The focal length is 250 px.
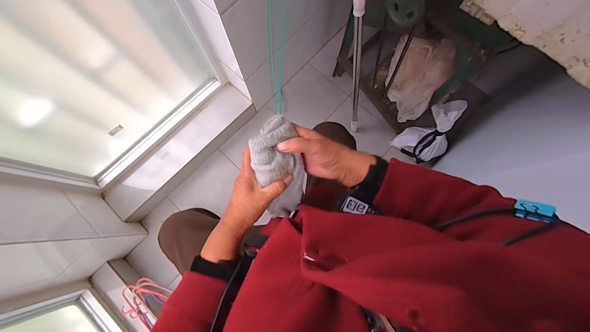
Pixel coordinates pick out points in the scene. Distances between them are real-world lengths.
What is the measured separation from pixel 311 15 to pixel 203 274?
1.013 metres

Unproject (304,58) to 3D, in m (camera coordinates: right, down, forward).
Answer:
(0.044, -0.506, 1.200)

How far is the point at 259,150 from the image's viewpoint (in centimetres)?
37.2

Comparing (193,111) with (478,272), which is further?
(193,111)

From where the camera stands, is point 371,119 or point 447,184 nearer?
point 447,184

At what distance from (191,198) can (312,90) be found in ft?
2.406

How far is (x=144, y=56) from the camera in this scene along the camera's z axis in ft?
2.732

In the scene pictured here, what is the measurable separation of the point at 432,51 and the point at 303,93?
579 millimetres

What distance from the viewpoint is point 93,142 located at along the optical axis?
90.9 cm

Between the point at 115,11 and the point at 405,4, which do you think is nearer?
the point at 405,4

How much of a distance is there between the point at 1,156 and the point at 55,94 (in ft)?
0.730

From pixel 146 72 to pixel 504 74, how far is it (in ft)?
4.219

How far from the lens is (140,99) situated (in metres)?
0.929

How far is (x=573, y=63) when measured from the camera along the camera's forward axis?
1.215ft

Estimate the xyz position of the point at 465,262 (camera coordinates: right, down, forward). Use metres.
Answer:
(0.127, 0.071, 0.188)

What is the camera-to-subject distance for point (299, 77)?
47.75 inches

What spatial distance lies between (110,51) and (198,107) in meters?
0.395

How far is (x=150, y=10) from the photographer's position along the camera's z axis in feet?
2.423

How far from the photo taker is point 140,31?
0.765 meters

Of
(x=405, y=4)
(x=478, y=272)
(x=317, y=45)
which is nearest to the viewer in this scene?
(x=478, y=272)

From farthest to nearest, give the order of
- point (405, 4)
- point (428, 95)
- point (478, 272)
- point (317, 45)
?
point (317, 45) > point (428, 95) > point (405, 4) > point (478, 272)

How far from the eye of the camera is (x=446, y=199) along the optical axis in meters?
0.352

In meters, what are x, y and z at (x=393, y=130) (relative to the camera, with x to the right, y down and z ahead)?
(0.436, -0.158, 1.118)
